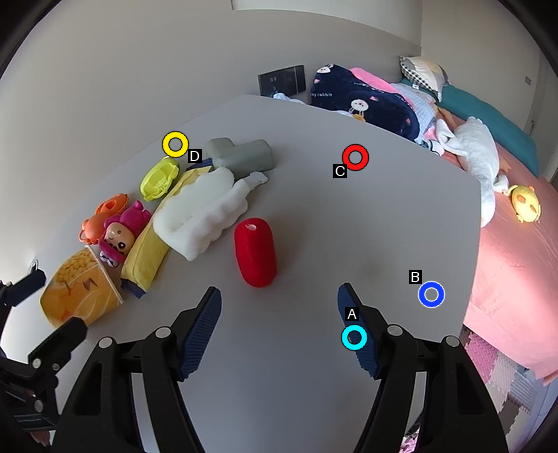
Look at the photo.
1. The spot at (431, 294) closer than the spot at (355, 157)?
Yes.
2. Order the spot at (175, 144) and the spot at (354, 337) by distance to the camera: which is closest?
The spot at (354, 337) is in front.
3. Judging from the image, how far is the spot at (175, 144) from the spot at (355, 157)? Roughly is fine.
The distance is about 271 millimeters.
